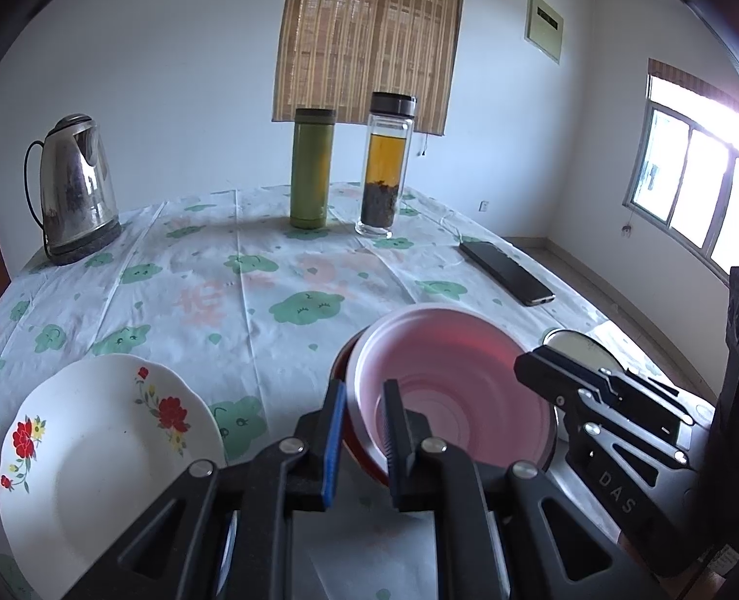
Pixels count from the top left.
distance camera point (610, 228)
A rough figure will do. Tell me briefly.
Somewhere near 2.2m.
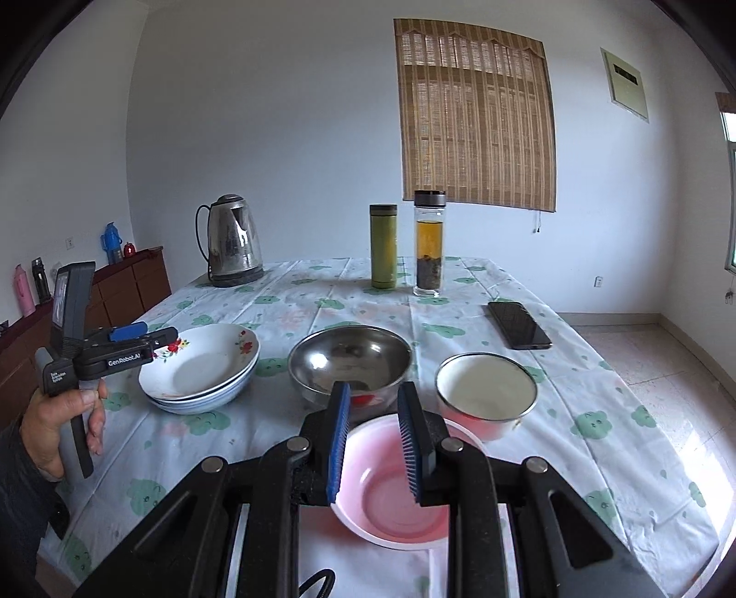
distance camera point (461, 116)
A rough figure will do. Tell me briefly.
Somewhere near 1.5m.
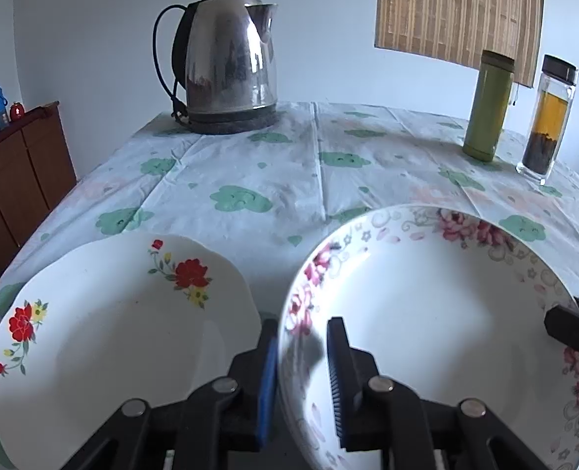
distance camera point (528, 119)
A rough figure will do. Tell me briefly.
Somewhere near 1.5m.
